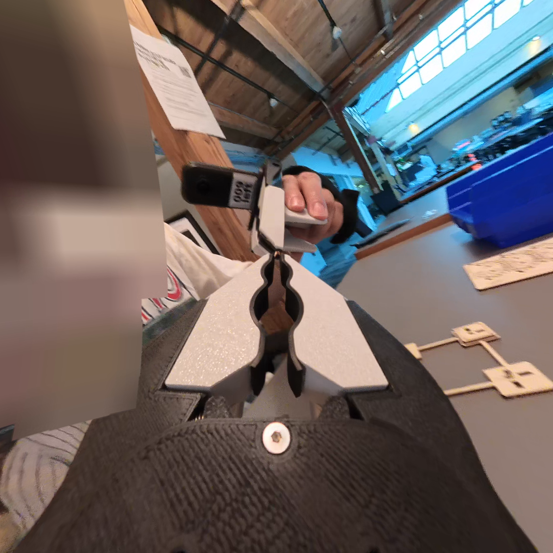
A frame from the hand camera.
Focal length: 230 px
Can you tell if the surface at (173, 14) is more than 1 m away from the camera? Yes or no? Yes
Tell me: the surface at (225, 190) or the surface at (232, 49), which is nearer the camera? The surface at (225, 190)
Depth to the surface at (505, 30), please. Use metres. 4.30 m
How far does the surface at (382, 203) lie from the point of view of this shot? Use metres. 3.13 m
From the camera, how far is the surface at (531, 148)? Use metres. 0.42 m
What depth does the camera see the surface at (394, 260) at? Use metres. 0.57 m
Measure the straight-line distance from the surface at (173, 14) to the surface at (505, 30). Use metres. 5.97 m
